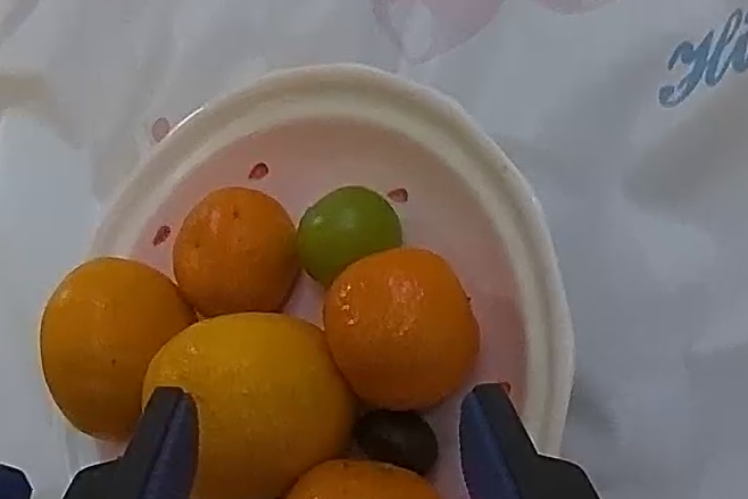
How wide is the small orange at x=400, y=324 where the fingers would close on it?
~3.7 cm
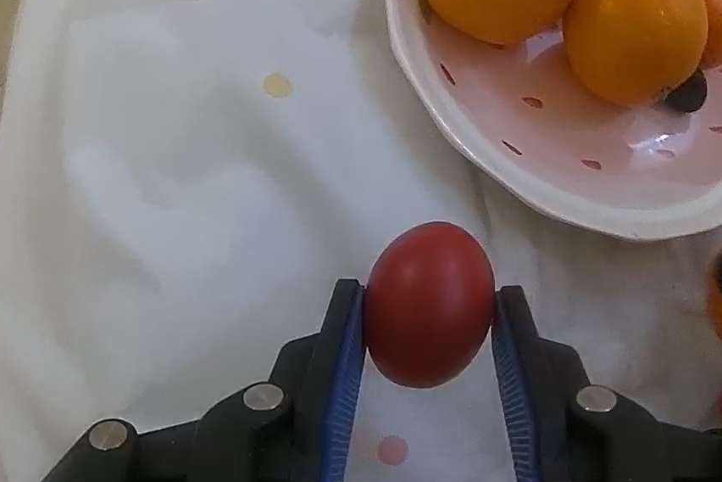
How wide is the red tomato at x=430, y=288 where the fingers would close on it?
~2.9 cm
